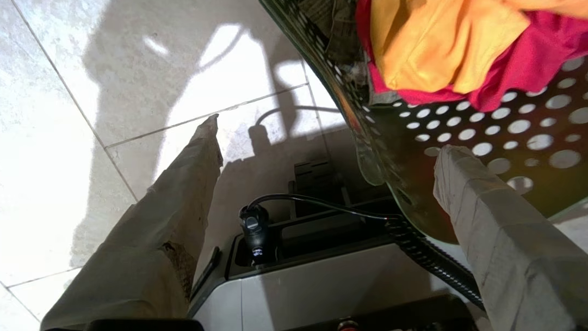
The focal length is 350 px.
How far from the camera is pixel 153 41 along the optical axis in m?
0.523

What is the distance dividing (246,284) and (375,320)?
0.163 meters

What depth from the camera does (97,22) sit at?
1.659 ft

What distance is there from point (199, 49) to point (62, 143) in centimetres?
29.3

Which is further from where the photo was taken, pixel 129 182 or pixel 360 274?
pixel 129 182

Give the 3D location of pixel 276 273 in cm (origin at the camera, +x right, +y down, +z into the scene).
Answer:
(-1.9, 11.7, 38.6)

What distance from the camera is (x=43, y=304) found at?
766mm

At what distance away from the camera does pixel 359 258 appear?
1.255 ft

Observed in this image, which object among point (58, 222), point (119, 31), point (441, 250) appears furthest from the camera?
point (58, 222)

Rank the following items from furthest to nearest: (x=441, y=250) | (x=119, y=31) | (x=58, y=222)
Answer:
(x=58, y=222) → (x=119, y=31) → (x=441, y=250)

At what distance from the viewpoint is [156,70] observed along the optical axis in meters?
0.540

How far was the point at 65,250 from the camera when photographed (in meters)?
0.698

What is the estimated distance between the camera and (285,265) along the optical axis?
0.382m

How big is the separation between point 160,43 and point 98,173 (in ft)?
0.861

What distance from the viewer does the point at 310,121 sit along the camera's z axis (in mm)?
594

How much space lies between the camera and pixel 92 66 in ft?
1.743

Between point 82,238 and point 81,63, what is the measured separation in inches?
13.54

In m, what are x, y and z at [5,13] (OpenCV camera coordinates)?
(-0.420, -0.220, 0.516)

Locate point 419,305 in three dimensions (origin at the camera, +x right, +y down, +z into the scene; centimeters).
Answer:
(14.8, 16.6, 41.6)

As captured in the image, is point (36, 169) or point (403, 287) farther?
point (36, 169)

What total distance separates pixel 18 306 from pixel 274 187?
637 mm

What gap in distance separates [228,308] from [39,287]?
582mm

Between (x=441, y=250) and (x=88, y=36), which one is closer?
(x=441, y=250)
